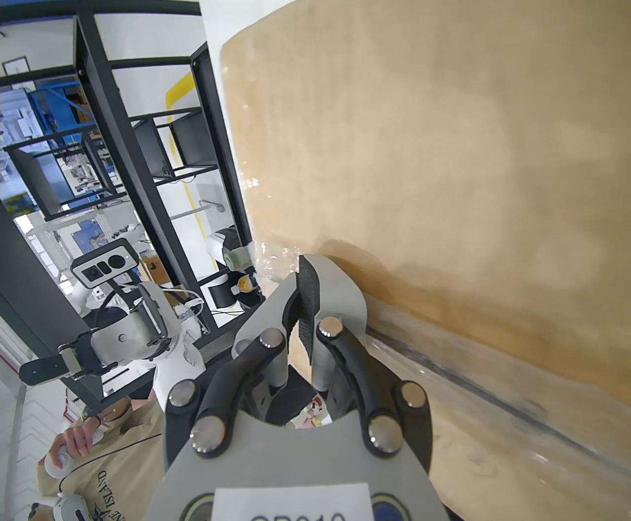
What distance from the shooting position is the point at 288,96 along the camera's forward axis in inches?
3.25

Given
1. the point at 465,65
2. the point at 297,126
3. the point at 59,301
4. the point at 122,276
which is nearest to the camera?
the point at 465,65

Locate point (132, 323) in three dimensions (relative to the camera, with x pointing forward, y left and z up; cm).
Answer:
(24.8, 18.6, -6.8)

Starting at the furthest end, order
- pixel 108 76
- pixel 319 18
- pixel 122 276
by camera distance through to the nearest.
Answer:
pixel 108 76 > pixel 122 276 > pixel 319 18

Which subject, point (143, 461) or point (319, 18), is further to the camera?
point (143, 461)

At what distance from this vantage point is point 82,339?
22.6 centimetres

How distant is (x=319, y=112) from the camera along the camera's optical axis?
7.4cm

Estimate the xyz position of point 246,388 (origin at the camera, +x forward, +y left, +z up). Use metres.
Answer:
(0.070, 0.018, -0.038)

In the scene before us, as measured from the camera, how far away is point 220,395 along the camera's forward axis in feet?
0.212

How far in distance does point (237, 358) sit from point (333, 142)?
77 mm

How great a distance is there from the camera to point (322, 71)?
0.233ft

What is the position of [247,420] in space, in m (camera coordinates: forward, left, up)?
(0.060, 0.015, -0.041)

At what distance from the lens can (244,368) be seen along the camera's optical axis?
0.243 feet

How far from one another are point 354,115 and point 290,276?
75mm

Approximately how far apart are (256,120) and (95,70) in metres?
0.557

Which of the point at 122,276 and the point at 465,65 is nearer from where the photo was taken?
the point at 465,65

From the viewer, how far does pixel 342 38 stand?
0.062 m

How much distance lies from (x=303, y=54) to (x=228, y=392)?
0.104 m

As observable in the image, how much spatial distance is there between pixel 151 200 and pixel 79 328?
0.472 meters

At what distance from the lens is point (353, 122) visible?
71 millimetres

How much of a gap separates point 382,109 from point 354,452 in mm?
85

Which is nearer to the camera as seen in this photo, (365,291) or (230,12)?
(365,291)

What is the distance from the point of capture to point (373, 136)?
2.68 inches
